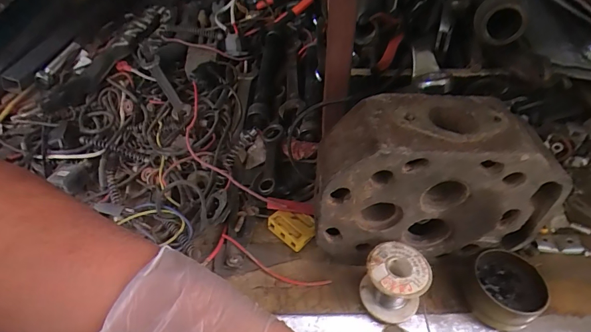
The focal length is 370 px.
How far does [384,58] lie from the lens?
1.505ft

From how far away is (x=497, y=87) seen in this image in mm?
456

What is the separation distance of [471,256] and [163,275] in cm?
31.6

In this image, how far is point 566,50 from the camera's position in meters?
0.415

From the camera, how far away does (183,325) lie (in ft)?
0.498

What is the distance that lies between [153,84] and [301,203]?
0.309m

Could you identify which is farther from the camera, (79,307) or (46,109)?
(46,109)

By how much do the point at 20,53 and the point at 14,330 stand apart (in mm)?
665

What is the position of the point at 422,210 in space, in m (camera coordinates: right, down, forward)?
(0.110, 0.038, 0.324)

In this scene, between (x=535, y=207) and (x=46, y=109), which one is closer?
(x=535, y=207)

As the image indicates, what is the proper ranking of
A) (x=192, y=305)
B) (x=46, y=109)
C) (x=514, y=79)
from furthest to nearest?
(x=46, y=109) → (x=514, y=79) → (x=192, y=305)

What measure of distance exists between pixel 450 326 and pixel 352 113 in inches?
8.53

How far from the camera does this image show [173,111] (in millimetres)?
500

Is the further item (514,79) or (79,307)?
(514,79)

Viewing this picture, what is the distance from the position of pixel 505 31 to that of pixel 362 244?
0.849 feet

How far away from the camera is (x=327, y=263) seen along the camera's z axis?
388 mm

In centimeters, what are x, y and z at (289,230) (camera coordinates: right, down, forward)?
(-0.7, 6.9, 39.7)

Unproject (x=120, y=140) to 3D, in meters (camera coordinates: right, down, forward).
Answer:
(-0.234, -0.034, 0.499)

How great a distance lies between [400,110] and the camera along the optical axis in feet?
1.024

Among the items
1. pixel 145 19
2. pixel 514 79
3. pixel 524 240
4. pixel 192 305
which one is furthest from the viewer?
pixel 145 19

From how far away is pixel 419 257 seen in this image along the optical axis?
336mm

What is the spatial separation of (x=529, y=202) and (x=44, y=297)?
1.144 feet

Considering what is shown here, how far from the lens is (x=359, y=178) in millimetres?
296
